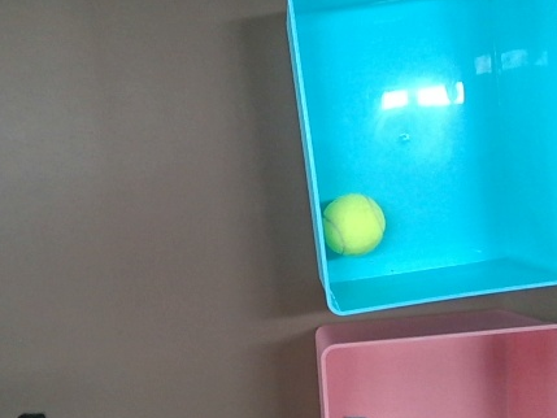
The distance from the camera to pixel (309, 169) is 492 mm.
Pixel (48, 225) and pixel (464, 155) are 471 mm apart.
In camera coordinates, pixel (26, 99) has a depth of 538 mm.
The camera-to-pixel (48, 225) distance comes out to 545 mm.
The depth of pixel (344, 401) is 582 mm.
